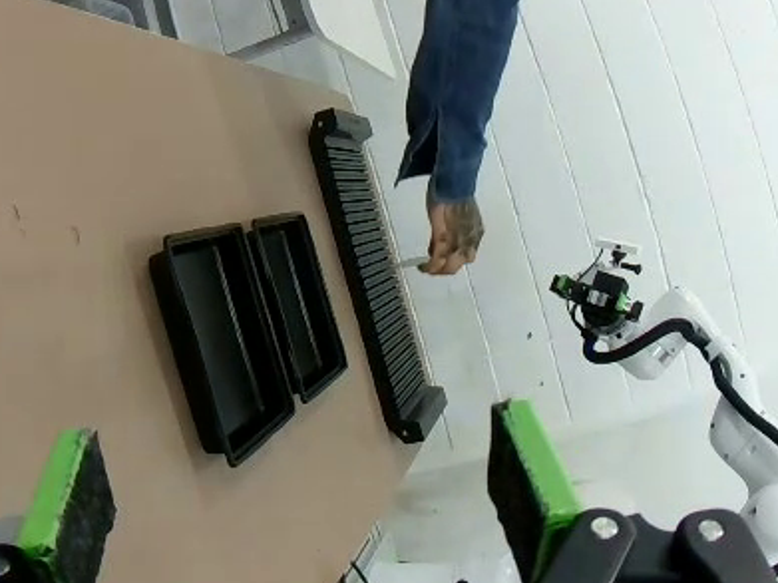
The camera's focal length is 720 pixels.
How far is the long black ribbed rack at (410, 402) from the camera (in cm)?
101.3
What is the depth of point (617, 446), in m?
1.940
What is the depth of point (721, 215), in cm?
178.5
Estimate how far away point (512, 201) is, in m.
2.023
